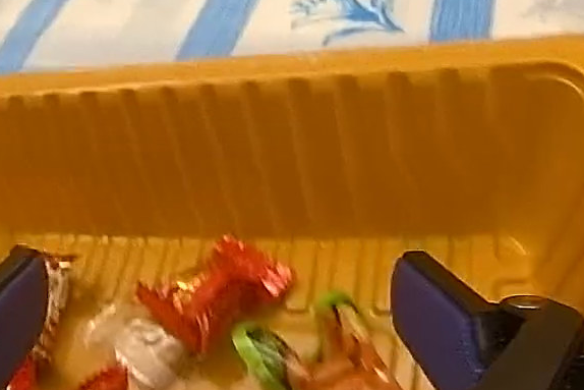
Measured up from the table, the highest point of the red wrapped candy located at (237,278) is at 0.9 inches.
